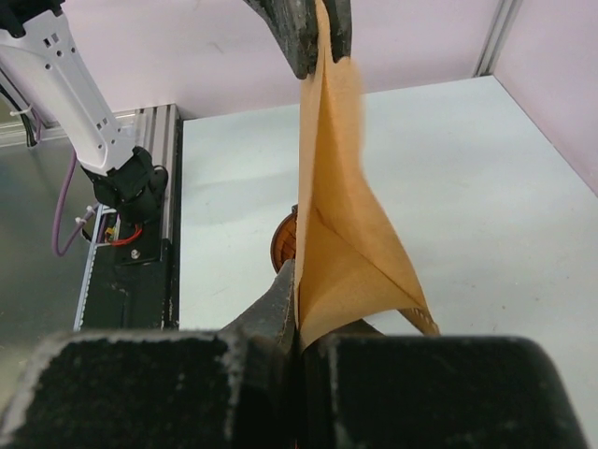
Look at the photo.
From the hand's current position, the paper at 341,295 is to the right.
